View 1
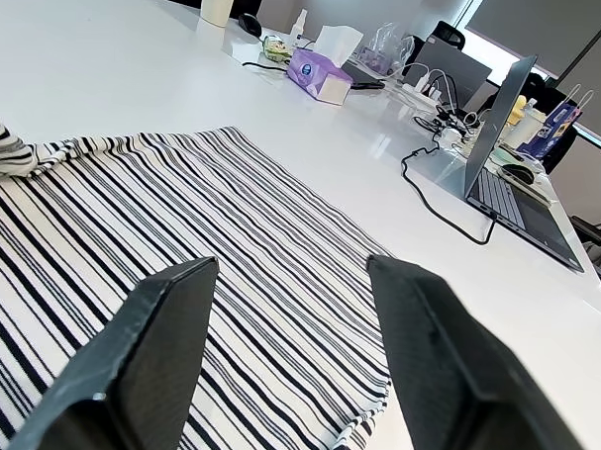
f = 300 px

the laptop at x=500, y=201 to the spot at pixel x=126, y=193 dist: 68.7 centimetres
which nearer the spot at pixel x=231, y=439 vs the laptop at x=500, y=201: The spot at pixel x=231, y=439
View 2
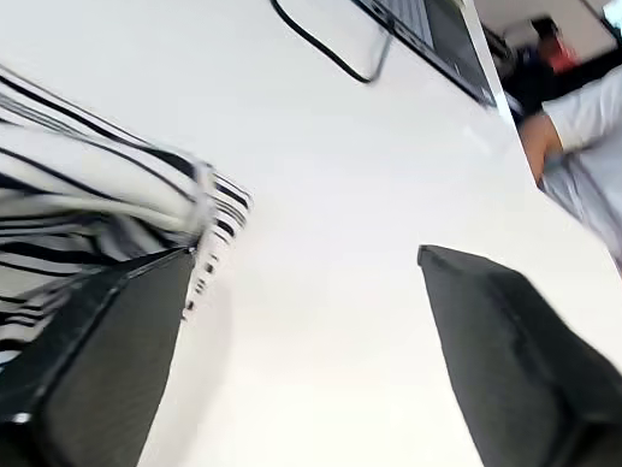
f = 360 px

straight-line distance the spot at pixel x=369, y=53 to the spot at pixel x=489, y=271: 37.8 centimetres
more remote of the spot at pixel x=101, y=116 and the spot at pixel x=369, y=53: The spot at pixel x=369, y=53
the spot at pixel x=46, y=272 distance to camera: 11.6 centimetres
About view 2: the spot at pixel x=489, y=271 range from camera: 7.3 centimetres
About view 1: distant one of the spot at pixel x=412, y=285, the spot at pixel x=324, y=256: The spot at pixel x=324, y=256
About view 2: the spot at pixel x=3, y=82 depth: 14.8 centimetres
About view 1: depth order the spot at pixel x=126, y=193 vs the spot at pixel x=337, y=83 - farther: The spot at pixel x=337, y=83
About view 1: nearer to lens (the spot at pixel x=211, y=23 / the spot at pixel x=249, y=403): The spot at pixel x=249, y=403
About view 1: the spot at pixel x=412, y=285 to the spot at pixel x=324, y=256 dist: 21.6 centimetres
